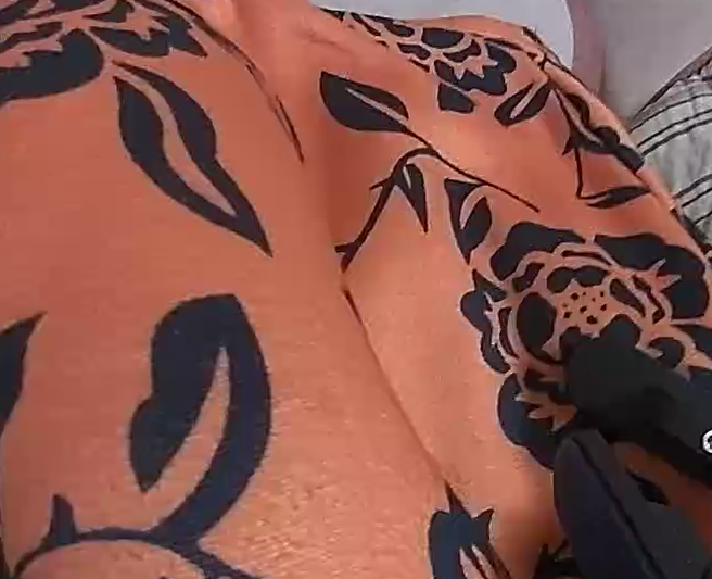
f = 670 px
Input: Is the separation between the point at (660, 171) and the camera under 0.41 metres? Answer yes or no.
Output: No.
Input: How far away from the viewer does the orange floral garment at (173, 344) sit?
Output: 0.078 metres.
Input: What's the camera depth reading for the point at (381, 286)?
Output: 0.143 metres.
Input: Give me the depth of the point at (598, 201).
Output: 0.187 metres.
Input: I'd like to know which is nearer the camera: the point at (274, 53) or the point at (35, 225).
Output: The point at (35, 225).
